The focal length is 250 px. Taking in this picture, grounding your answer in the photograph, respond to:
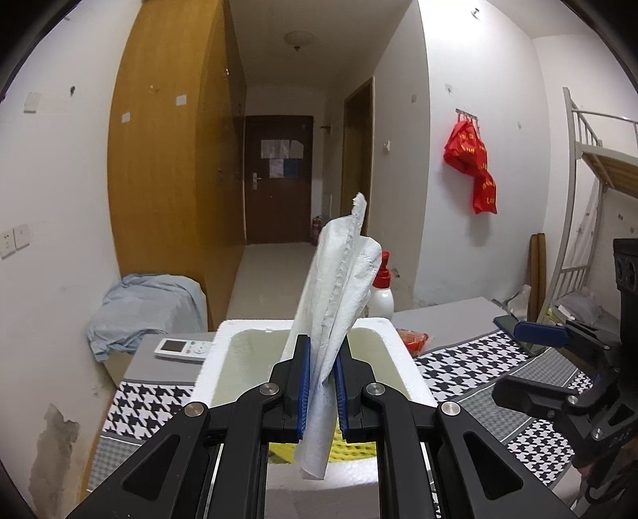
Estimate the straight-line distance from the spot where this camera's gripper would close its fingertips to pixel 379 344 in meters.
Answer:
0.115

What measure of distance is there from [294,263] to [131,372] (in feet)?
8.973

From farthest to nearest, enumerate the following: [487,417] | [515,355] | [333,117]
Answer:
[333,117] → [515,355] → [487,417]

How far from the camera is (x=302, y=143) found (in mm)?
3338

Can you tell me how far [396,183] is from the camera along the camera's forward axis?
62.00 inches

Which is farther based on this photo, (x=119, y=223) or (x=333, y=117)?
(x=333, y=117)

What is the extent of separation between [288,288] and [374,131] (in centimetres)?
167.7

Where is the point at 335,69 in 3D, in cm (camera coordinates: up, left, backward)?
(265.3, -19.1, -229.4)

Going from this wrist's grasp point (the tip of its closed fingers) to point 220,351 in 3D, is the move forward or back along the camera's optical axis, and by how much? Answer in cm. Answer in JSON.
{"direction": "forward", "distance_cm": 6.8}

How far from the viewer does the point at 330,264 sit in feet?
0.399

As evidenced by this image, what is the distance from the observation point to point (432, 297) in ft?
5.102

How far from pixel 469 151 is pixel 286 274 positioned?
7.053 feet

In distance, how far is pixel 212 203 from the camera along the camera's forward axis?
150.0cm

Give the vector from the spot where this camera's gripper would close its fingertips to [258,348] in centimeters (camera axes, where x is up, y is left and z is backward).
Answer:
(-3.8, 6.5, -11.2)

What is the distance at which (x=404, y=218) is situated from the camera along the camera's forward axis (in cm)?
154.4

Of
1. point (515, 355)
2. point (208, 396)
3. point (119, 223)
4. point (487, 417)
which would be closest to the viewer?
point (208, 396)

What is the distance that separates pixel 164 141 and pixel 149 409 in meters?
1.261

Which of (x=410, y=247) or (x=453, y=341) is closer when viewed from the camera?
(x=453, y=341)

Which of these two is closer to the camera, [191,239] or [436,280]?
[191,239]

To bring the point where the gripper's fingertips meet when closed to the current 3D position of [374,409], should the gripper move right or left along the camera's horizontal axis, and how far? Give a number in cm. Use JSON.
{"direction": "right", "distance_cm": 1.8}

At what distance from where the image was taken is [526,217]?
1506 mm

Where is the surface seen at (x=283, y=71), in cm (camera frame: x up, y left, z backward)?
(272.0, 49.2, -236.7)

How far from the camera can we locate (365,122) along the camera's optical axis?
2.057 m

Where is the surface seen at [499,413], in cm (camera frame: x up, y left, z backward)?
(-21.7, -28.6, -27.1)

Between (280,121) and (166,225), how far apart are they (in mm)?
2897

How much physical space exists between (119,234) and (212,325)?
32.21 inches

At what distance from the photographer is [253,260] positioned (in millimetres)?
3138
